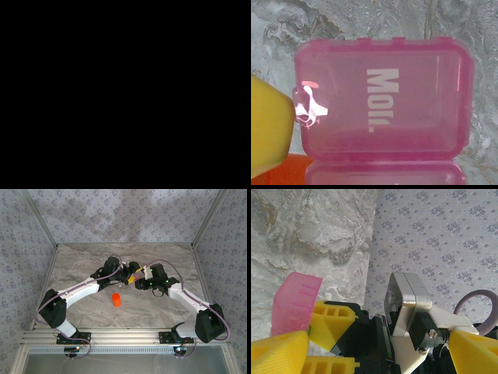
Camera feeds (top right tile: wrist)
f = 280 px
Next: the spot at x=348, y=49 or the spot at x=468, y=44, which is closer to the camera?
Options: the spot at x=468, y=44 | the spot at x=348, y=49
the spot at x=348, y=49
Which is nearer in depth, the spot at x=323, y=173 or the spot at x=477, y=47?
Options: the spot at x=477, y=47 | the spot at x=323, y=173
the spot at x=323, y=173
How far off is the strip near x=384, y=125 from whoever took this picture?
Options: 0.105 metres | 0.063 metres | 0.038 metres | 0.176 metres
0.063 metres
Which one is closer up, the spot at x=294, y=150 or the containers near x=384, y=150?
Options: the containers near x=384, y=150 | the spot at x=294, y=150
the containers near x=384, y=150
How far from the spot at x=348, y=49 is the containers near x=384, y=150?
0.024 metres
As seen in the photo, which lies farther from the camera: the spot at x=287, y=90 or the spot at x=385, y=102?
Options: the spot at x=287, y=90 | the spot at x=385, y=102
the spot at x=287, y=90
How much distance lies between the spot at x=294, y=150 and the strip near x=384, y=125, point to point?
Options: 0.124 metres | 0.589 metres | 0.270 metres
0.270 metres
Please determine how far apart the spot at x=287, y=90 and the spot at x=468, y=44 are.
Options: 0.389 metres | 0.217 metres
0.217 metres
